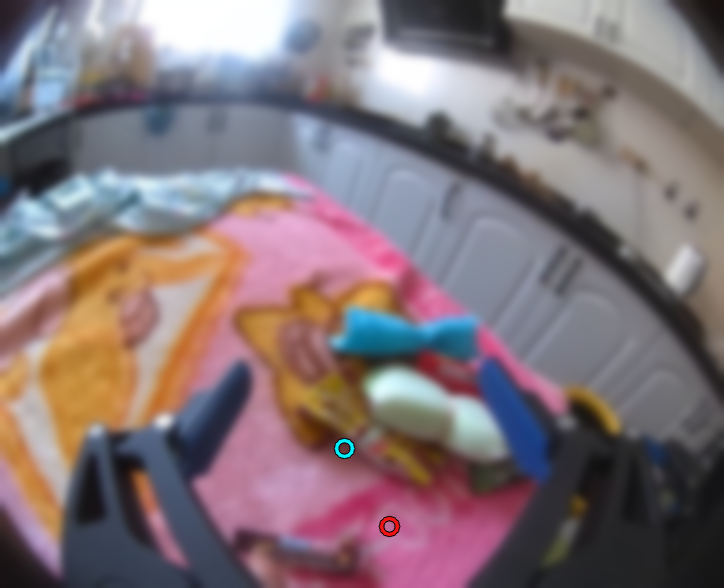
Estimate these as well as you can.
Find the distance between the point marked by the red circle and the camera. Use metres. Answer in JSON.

{"estimate_m": 0.147}

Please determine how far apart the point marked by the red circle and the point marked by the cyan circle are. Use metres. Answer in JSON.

{"estimate_m": 0.075}

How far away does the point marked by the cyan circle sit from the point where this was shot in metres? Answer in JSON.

{"estimate_m": 0.194}

